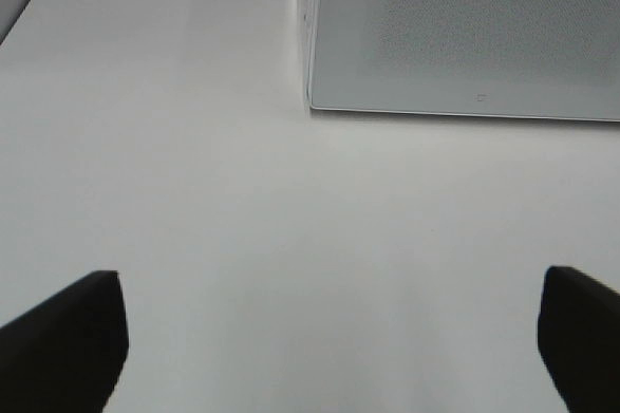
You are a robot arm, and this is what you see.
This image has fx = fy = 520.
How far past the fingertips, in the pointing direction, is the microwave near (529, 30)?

13.9 inches

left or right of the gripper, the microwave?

Right

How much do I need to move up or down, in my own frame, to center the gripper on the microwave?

1.1 inches up

